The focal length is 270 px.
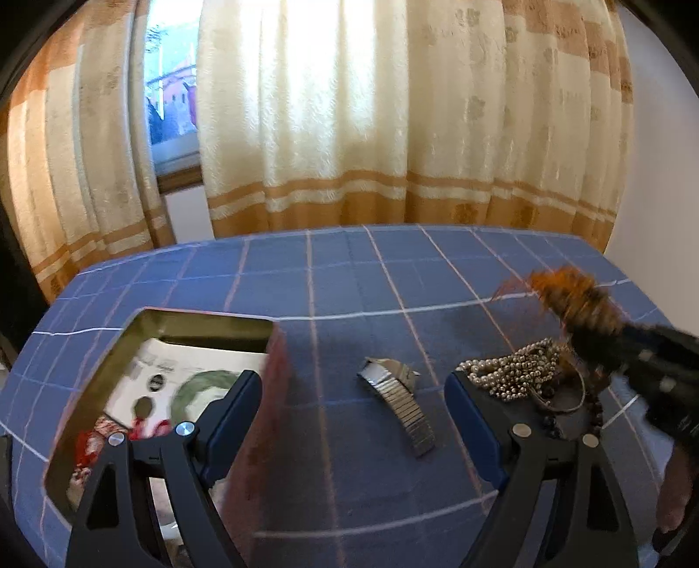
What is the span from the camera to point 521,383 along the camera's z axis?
7.01 inches

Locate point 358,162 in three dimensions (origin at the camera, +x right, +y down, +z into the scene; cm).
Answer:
(1.8, -39.5, 69.4)

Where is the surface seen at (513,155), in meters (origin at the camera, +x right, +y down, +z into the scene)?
(0.566, -0.515, 0.719)

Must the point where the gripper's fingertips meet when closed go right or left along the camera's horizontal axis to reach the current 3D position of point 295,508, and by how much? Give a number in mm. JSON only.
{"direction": "left", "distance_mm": 32}

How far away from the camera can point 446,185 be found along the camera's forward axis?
71.1cm

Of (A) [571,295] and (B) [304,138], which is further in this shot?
(B) [304,138]

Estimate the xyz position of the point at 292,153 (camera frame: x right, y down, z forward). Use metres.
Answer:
(-0.150, -0.371, 0.591)

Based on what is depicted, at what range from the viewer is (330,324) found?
0.247 metres

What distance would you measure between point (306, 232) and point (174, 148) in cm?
67.9

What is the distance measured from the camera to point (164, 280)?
30.2cm

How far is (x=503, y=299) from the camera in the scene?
0.277 m

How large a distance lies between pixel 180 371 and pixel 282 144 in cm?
56.9

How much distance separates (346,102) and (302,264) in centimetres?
52.6

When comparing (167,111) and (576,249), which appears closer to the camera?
(576,249)

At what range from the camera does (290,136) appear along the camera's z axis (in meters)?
0.561

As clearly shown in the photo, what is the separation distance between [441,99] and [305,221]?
20.81 inches

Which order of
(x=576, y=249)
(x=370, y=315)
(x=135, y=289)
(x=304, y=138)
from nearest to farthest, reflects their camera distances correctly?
1. (x=370, y=315)
2. (x=135, y=289)
3. (x=576, y=249)
4. (x=304, y=138)

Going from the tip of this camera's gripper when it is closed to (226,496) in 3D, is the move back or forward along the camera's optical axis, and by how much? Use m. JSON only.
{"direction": "back", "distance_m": 0.042}

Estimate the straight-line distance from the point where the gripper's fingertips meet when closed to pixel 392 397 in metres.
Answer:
0.050

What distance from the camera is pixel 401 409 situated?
158 millimetres

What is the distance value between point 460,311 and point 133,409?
0.321m

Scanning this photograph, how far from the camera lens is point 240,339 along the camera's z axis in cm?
20.1

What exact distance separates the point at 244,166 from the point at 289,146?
14.6 centimetres

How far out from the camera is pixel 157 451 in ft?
0.185

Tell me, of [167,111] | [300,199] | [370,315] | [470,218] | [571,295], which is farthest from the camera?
[167,111]

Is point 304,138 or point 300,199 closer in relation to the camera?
point 304,138

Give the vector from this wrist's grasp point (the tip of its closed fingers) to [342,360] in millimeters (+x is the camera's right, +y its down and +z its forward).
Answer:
(-8, 12, 84)
